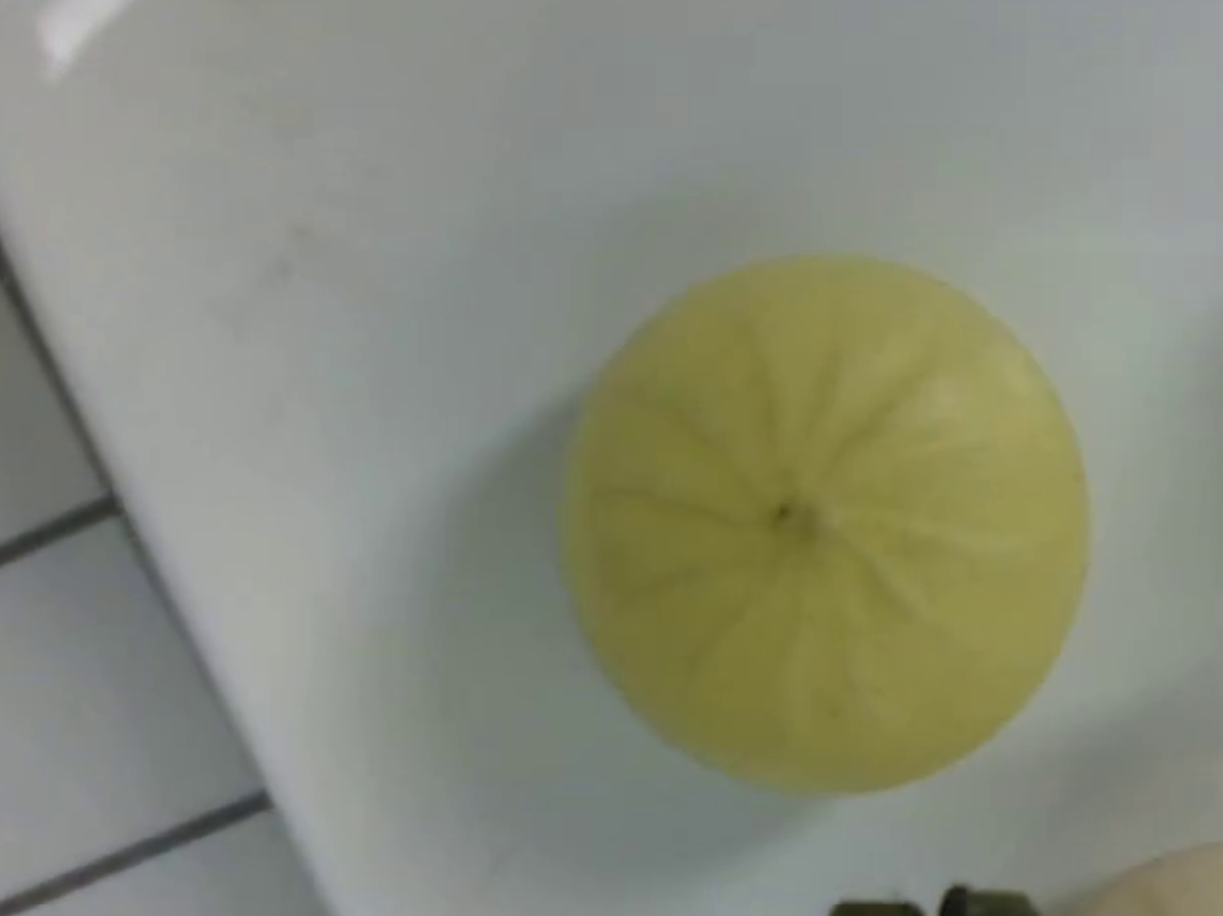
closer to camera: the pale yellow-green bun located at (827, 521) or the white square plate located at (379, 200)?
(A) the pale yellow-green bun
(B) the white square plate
(A) the pale yellow-green bun
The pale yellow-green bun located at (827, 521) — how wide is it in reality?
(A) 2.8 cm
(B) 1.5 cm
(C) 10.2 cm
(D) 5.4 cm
(D) 5.4 cm
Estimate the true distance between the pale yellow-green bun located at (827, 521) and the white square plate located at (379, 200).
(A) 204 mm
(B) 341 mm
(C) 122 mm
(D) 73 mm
(D) 73 mm
